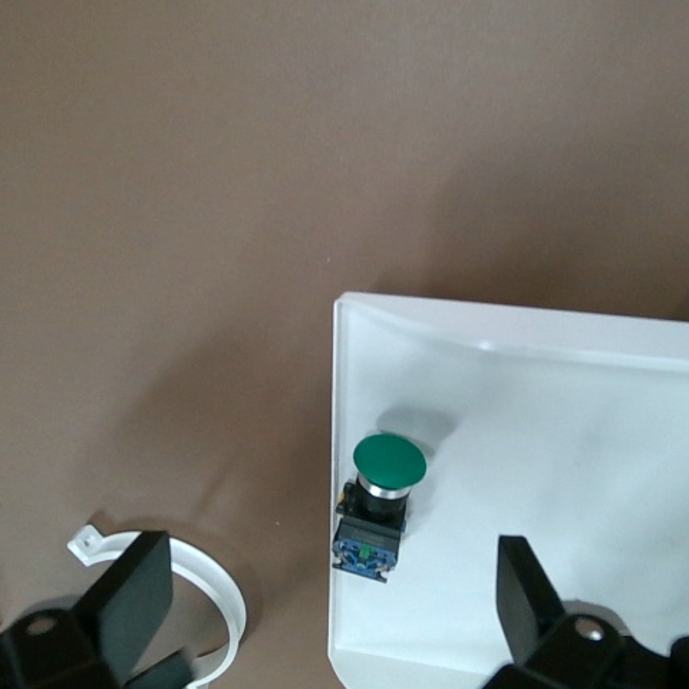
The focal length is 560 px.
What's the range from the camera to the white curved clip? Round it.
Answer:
roughly 18 inches
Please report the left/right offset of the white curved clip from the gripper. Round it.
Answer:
left 9 inches
